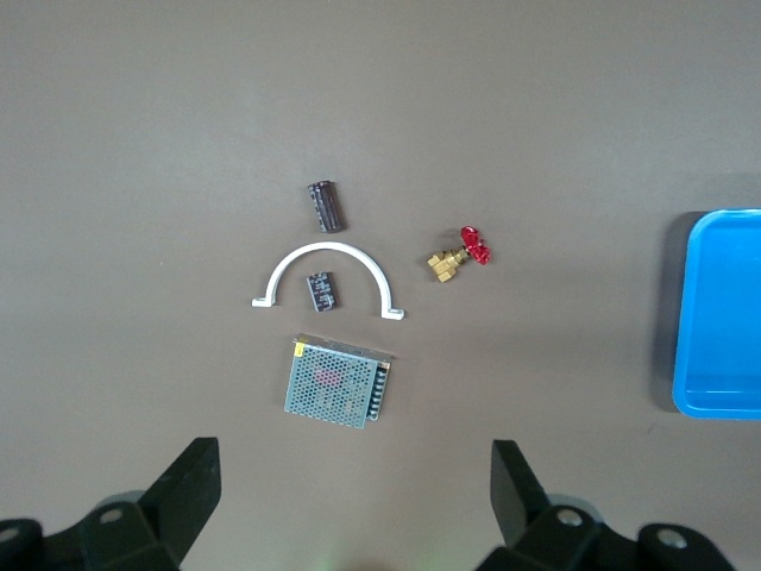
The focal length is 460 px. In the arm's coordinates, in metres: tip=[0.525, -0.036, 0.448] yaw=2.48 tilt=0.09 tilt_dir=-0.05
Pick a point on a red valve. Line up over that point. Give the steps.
Red valve: at (479, 252)
Going straight down, the gripper lands at: (400, 290)
Error right in the picture ~ 0.098 m
Error up in the picture ~ 0.051 m
Picture right, in the arm's axes = (cos(yaw), sin(yaw)) = (cos(2.48), sin(2.48)) = (-0.789, 0.614)
Picture up, in the arm's axes = (-sin(yaw), cos(yaw)) = (-0.614, -0.789)
Move = error right * picture right + error up * picture up = 0.098 * (-0.789, 0.614) + 0.051 * (-0.614, -0.789) = (-0.109, 0.020) m
Target = tip + move = (0.525, -0.036) + (-0.109, 0.020) = (0.416, -0.016) m
Length of the move = sqrt((-0.109)**2 + 0.020**2) = 0.111 m
Already lined up (within 0.02 m)? 0.111 >= 0.02, so no
